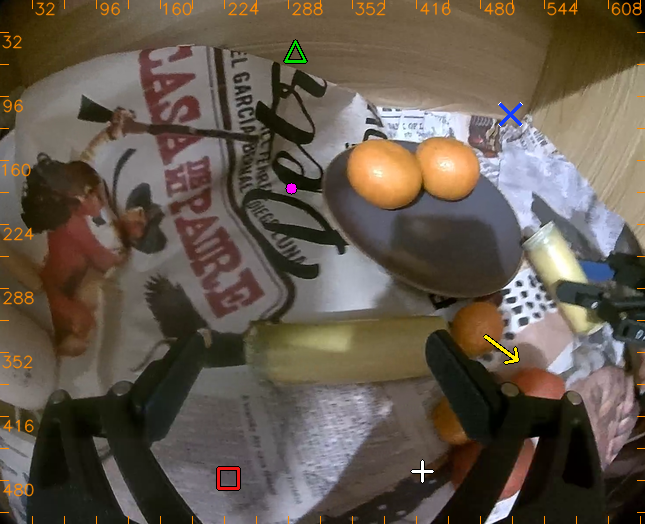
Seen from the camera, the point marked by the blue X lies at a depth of 13.5 inches.
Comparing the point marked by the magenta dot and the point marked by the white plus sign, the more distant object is the point marked by the magenta dot.
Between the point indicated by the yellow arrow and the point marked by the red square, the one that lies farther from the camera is the point indicated by the yellow arrow.
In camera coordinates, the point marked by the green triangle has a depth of 8.9 inches.
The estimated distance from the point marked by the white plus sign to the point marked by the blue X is 21.0 inches.
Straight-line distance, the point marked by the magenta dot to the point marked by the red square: 9.2 inches.
